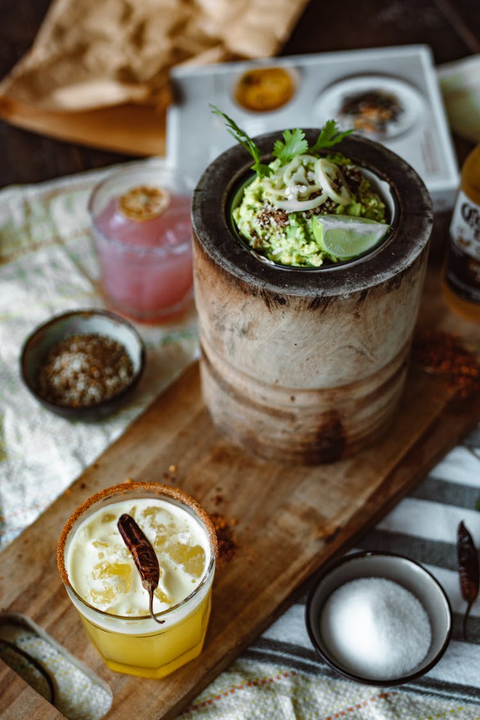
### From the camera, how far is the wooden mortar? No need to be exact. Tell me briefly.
The wooden mortar sits about 0.65 m away.

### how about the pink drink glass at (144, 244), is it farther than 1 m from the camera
nope

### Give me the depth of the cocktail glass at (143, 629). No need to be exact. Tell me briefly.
Depth: 0.63 m.

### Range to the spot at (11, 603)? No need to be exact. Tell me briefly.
Its depth is about 0.70 m.

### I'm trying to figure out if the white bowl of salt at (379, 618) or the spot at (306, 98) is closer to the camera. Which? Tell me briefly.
The white bowl of salt at (379, 618) is nearer.

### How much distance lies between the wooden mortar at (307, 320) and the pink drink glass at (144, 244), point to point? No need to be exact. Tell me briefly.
Somewhere around 0.23 m.

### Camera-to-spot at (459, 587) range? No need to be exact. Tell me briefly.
It's 0.72 m away.

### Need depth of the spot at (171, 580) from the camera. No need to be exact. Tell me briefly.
The depth is 0.64 m.

